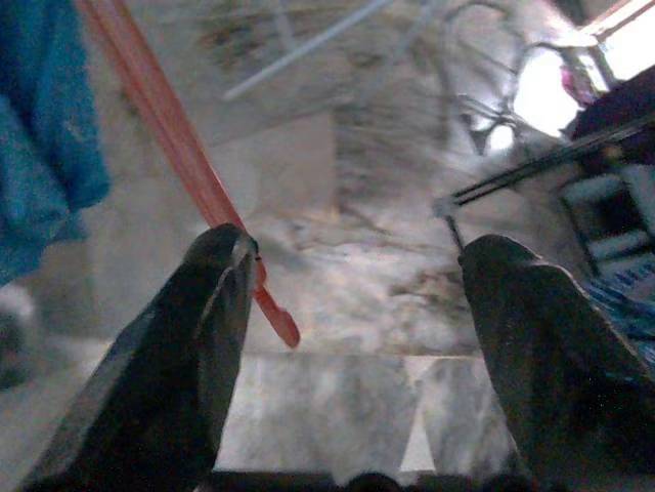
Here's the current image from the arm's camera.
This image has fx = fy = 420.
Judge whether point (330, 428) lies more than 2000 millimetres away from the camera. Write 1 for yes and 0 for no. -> 0
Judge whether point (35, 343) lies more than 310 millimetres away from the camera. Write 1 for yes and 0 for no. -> 1
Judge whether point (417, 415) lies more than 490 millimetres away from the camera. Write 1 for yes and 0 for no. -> 1
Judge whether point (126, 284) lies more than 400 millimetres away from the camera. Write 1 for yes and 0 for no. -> 1
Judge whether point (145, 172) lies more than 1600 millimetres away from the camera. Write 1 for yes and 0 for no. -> 0
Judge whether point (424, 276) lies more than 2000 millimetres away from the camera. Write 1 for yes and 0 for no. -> 0
